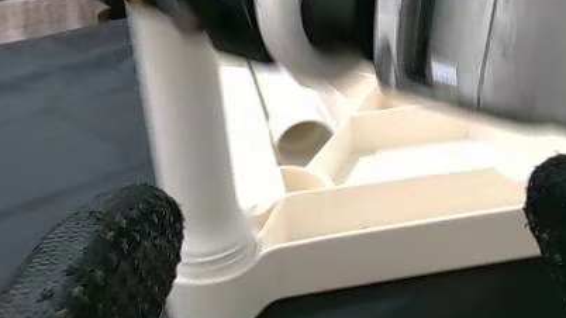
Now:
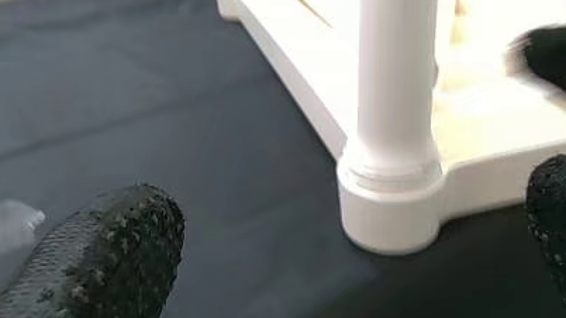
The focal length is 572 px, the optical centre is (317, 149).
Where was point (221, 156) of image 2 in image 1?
hidden
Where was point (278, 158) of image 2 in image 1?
hidden
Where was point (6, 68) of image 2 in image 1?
out of view
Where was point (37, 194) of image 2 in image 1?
out of view
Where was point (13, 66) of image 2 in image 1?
out of view
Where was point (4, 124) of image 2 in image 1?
out of view
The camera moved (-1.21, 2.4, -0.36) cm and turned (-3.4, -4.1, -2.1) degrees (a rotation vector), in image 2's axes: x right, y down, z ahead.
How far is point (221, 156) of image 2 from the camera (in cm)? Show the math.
In image 1: hidden, so can't triangulate
Depth by eye: about 37.9 cm
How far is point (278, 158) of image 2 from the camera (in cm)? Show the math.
In image 1: hidden, so can't triangulate
Depth by eye: about 37.3 cm
